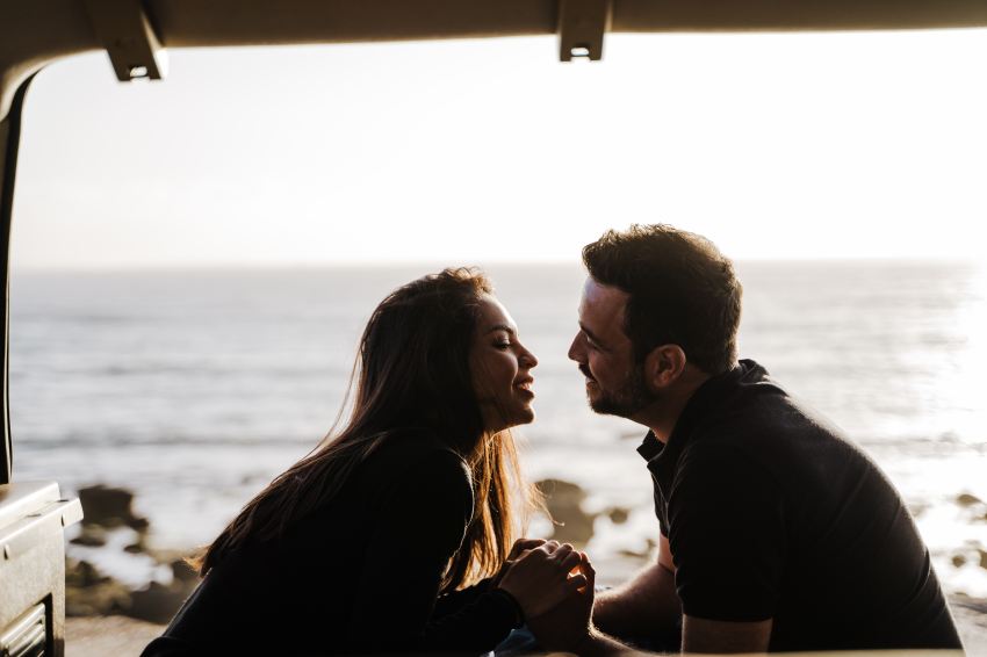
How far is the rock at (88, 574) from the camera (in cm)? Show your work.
Opposite edges: (65, 574), (110, 578)
Real size ≈ 33.1 cm
Size in the image = √((110 − 65)² + (578 − 574)²) = 45 px
Focal length ≈ 930 px
Distance = focal length × real size ÷ size in the image = 930 × 33.1 ÷ 45 = 684.1 cm
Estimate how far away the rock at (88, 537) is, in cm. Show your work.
Opposite edges: (72, 537), (106, 542)
Real size ≈ 29.8 cm
Size in the image = √((106 − 72)² + (542 − 537)²) = 34 px
Distance = focal length × real size ÷ size in the image = 930 × 29.8 ÷ 34 = 815.1 cm
